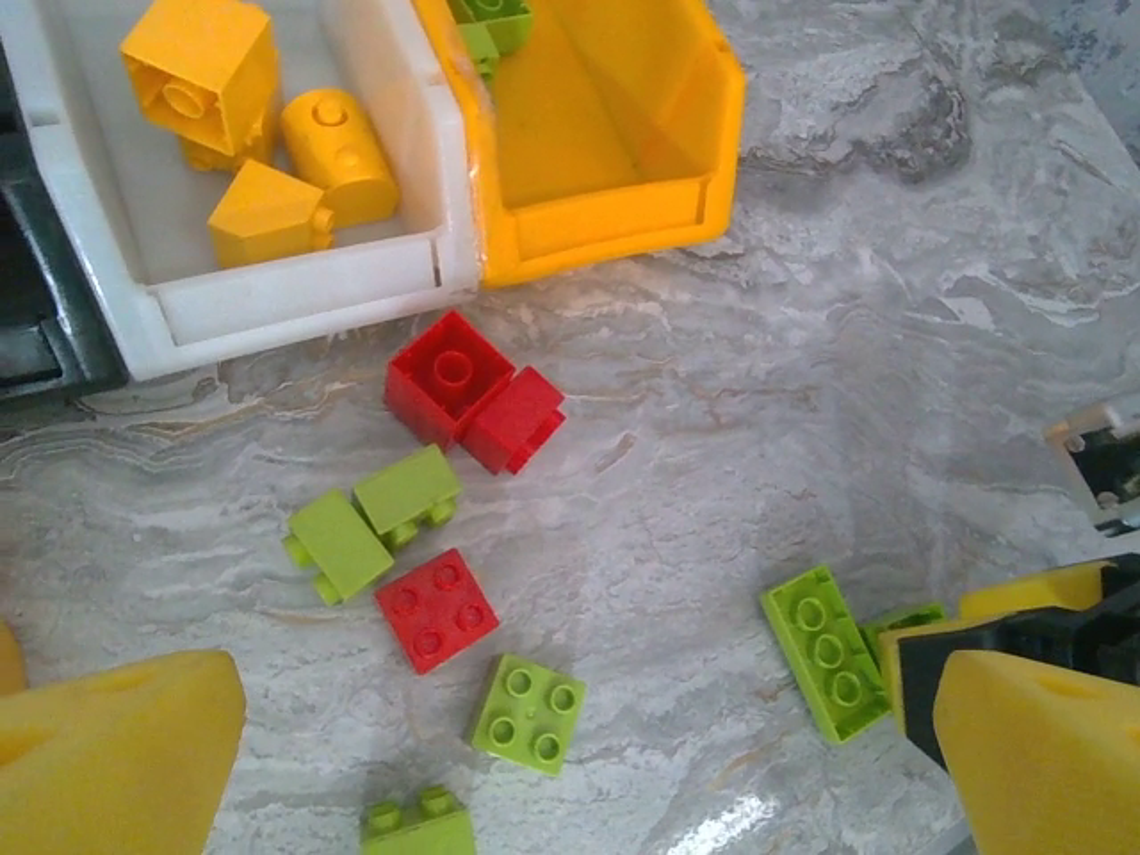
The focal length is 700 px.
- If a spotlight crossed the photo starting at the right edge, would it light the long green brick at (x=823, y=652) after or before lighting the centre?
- before
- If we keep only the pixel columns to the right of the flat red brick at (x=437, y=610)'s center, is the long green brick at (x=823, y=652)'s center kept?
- yes
